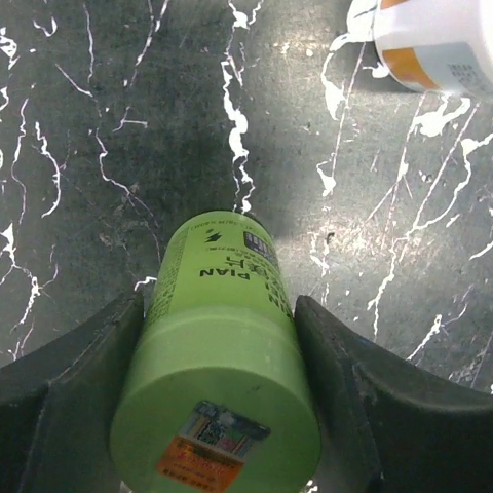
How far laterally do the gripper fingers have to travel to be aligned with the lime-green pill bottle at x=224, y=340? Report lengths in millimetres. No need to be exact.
Right by 2 millimeters.

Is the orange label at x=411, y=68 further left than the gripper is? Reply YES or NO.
NO.

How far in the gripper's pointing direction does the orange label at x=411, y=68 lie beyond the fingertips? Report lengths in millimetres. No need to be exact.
53 millimeters.

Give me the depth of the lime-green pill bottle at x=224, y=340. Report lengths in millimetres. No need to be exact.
102 millimeters.

